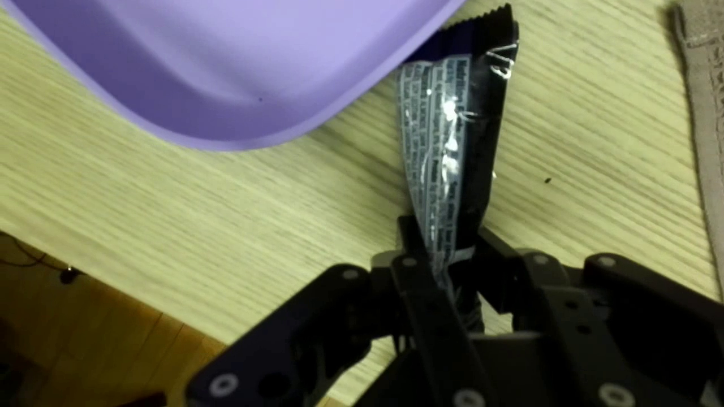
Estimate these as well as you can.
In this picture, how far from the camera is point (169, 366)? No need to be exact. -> roughly 108 cm
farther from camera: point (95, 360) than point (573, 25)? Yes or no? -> yes
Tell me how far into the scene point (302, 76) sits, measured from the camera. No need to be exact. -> roughly 16 cm
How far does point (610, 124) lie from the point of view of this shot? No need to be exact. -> roughly 16 cm
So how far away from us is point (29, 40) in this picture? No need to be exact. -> roughly 17 cm
